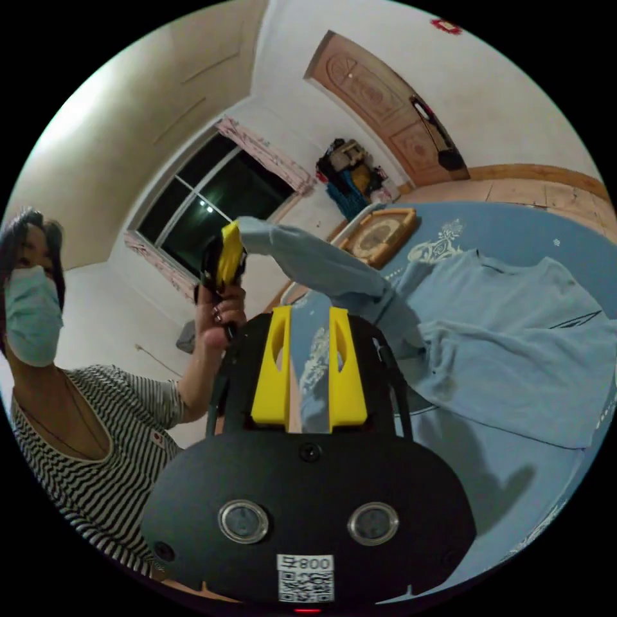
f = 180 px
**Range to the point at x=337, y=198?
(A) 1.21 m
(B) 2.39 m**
(B)

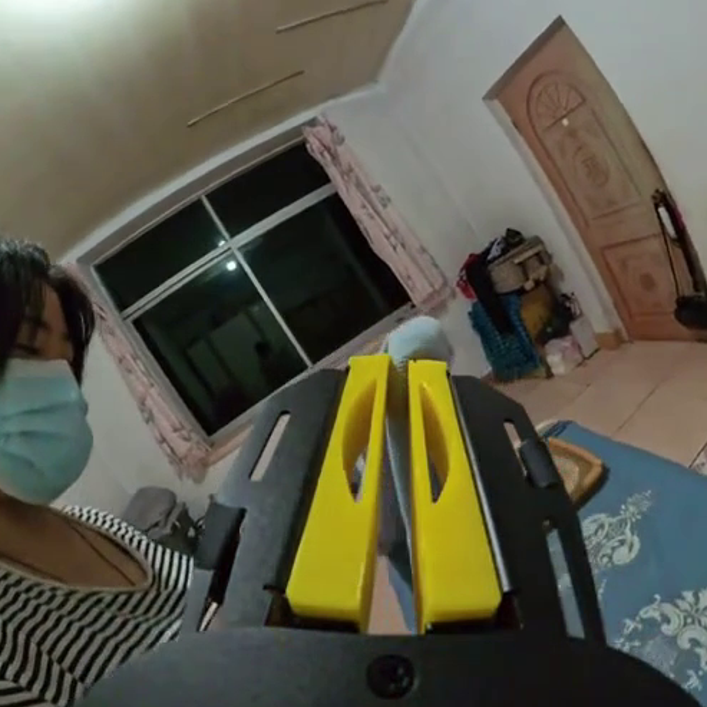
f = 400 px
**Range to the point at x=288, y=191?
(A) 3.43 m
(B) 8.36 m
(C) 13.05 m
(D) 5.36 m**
(A)

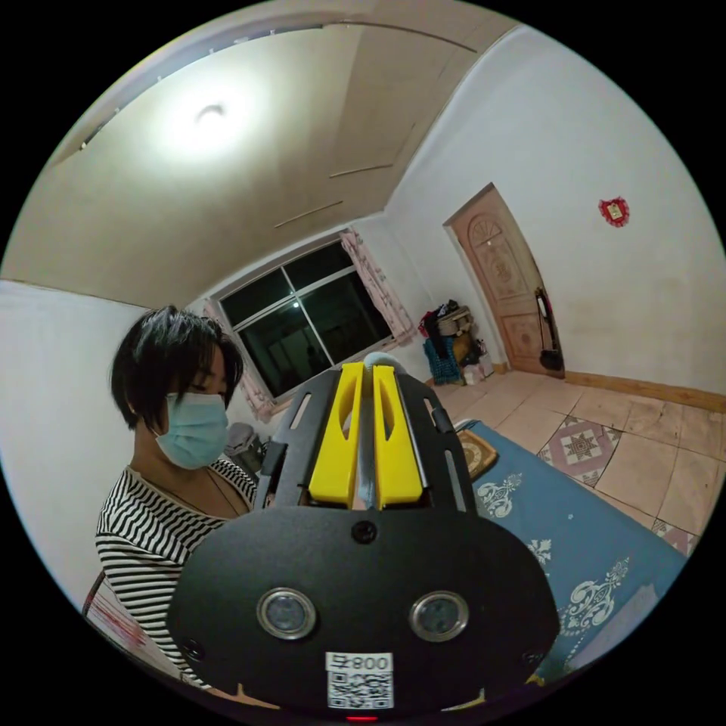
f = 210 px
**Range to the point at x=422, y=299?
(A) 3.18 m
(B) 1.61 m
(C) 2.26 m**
(A)

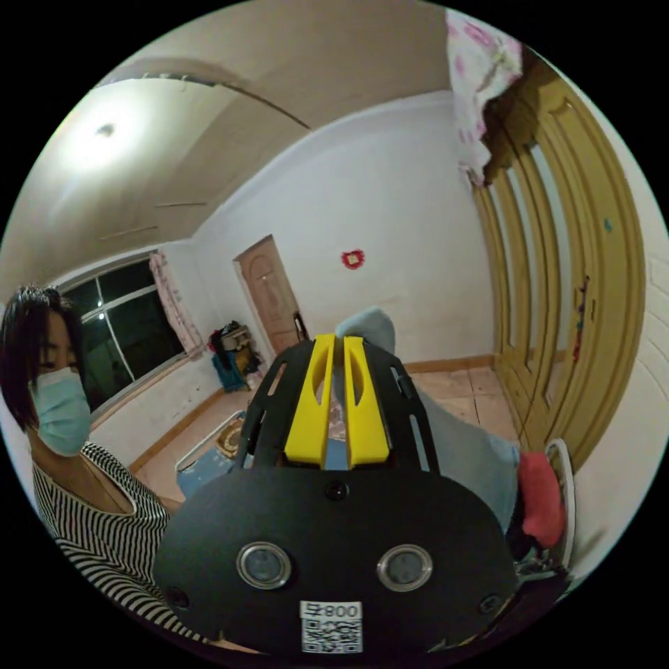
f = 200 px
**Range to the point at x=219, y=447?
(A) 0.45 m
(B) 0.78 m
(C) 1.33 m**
(C)

